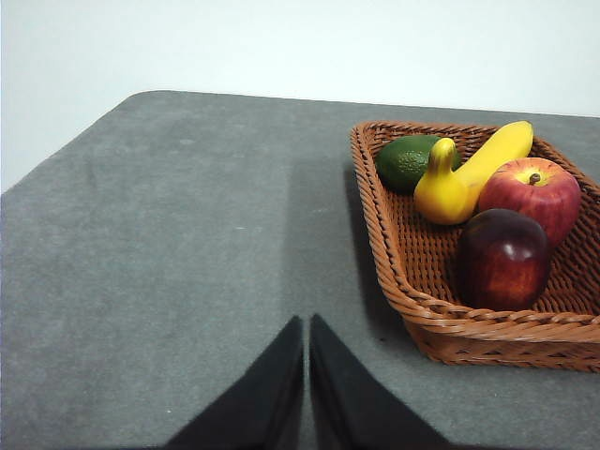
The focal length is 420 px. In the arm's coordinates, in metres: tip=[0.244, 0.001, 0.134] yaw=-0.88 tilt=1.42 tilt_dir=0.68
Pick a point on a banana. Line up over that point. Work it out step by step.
Banana: pixel (497, 149)
Going straight down, the gripper lands: below the image
Gap right in the image ≈ 0.173 m
Gap up in the image ≈ 0.276 m
Image right, in the arm's axes = (cos(yaw), sin(yaw)) = (cos(-0.88), sin(-0.88)) = (0.637, -0.771)
Image up, in the arm's axes = (-sin(yaw), cos(yaw)) = (0.771, 0.637)
Move = gap right * image right + gap up * image up = 0.173 * (0.637, -0.771) + 0.276 * (0.771, 0.637) = (0.323, 0.042) m
Target = tip + move = (0.244, 0.001) + (0.323, 0.042) = (0.567, 0.043) m
Distance to move = sqrt(0.323^2 + 0.042^2) = 0.326 m
Lined up already (within 0.02 m)? 0.326 >= 0.02, so no
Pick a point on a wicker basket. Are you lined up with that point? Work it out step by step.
Wicker basket: pixel (441, 324)
Going straight down, the gripper lands: below the image
Gap right in the image ≈ 0.068 m
Gap up in the image ≈ 0.066 m
Image right, in the arm's axes = (cos(yaw), sin(yaw)) = (cos(-0.88), sin(-0.88)) = (0.637, -0.771)
Image up, in the arm's axes = (-sin(yaw), cos(yaw)) = (0.771, 0.637)
Move = gap right * image right + gap up * image up = 0.068 * (0.637, -0.771) + 0.066 * (0.771, 0.637) = (0.094, -0.010) m
Target = tip + move = (0.244, 0.001) + (0.094, -0.010) = (0.338, -0.009) m
Distance to move = sqrt(0.094^2 + (-0.010)^2) = 0.095 m
Lined up (within 0.02 m)? 0.095 >= 0.02, so no
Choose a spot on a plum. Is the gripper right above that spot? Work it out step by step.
Plum: pixel (502, 259)
Going straight down, the gripper lands: below the image
Gap right in the image ≈ 0.119 m
Gap up in the image ≈ 0.120 m
Image right, in the arm's axes = (cos(yaw), sin(yaw)) = (cos(-0.88), sin(-0.88)) = (0.637, -0.771)
Image up, in the arm's axes = (-sin(yaw), cos(yaw)) = (0.771, 0.637)
Move = gap right * image right + gap up * image up = 0.119 * (0.637, -0.771) + 0.120 * (0.771, 0.637) = (0.168, -0.015) m
Target = tip + move = (0.244, 0.001) + (0.168, -0.015) = (0.412, -0.014) m
Distance to move = sqrt(0.168^2 + (-0.015)^2) = 0.169 m
Lined up (within 0.02 m)? 0.169 >= 0.02, so no
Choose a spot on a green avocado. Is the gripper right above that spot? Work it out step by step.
Green avocado: pixel (407, 160)
Going straight down, the gripper lands: below the image
Gap right in the image ≈ 0.095 m
Gap up in the image ≈ 0.280 m
Image right, in the arm's axes = (cos(yaw), sin(yaw)) = (cos(-0.88), sin(-0.88)) = (0.637, -0.771)
Image up, in the arm's axes = (-sin(yaw), cos(yaw)) = (0.771, 0.637)
Move = gap right * image right + gap up * image up = 0.095 * (0.637, -0.771) + 0.280 * (0.771, 0.637) = (0.276, 0.105) m
Target = tip + move = (0.244, 0.001) + (0.276, 0.105) = (0.520, 0.106) m
Distance to move = sqrt(0.276^2 + 0.105^2) = 0.295 m
Lined up (within 0.02 m)? 0.295 >= 0.02, so no
